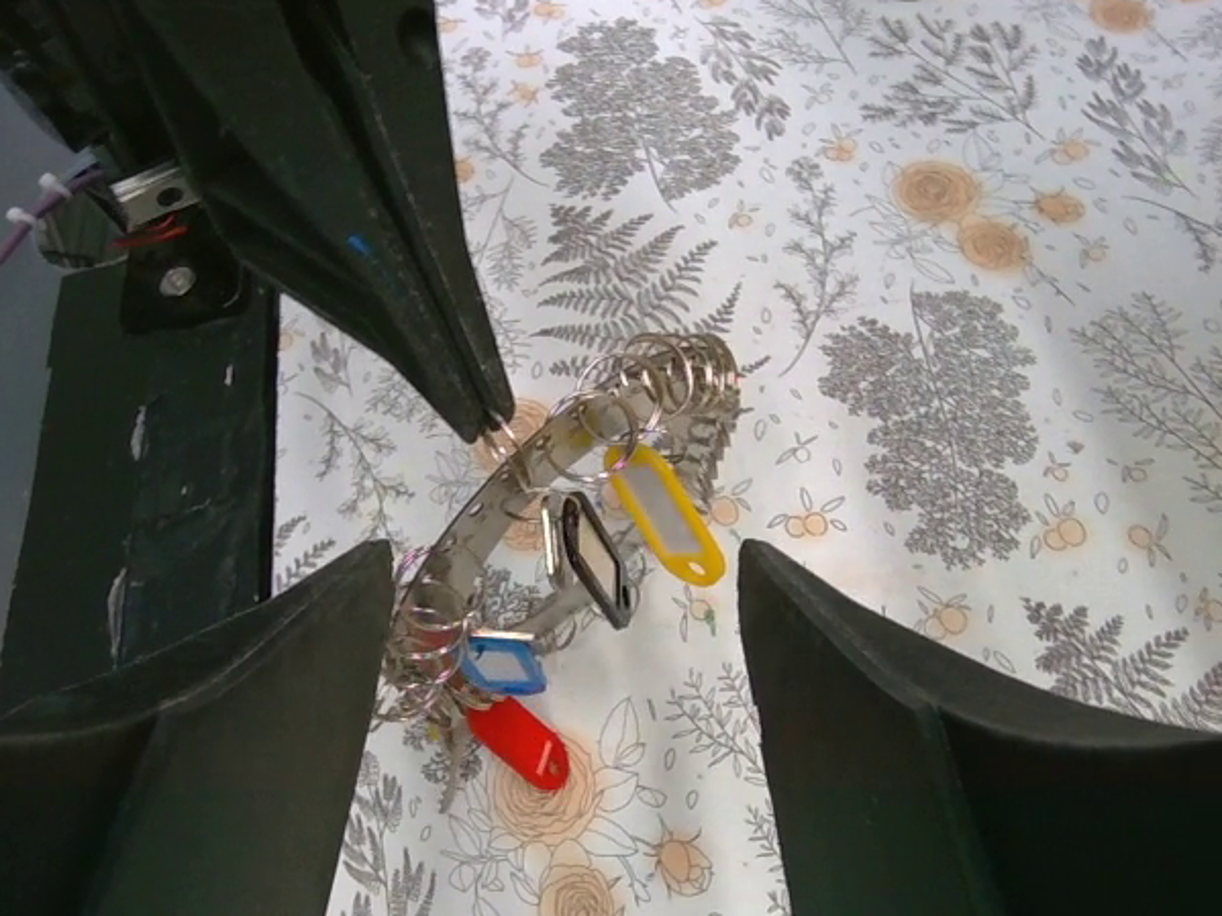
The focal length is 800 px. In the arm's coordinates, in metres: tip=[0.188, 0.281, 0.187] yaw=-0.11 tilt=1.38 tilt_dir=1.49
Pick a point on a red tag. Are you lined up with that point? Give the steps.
Red tag: at (519, 741)
Where the gripper would land, going straight down: (631, 727)
Gap right in the image ≈ -0.038 m
Gap up in the image ≈ -0.007 m
Image right, in the arm's axes = (cos(yaw), sin(yaw)) = (cos(-0.11), sin(-0.11)) = (0.994, -0.110)
Image up, in the arm's axes = (-sin(yaw), cos(yaw)) = (0.110, 0.994)
Move = gap right × image right + gap up × image up = -0.038 × (0.994, -0.110) + (-0.007) × (0.110, 0.994) = (-0.039, -0.003) m
Goal = tip + move = (0.188, 0.281) + (-0.039, -0.003) = (0.149, 0.278) m
Length of the move = √((-0.039)² + (-0.003)²) = 0.039 m
Lined up (within 0.02 m)? 0.039 ≥ 0.02, so no
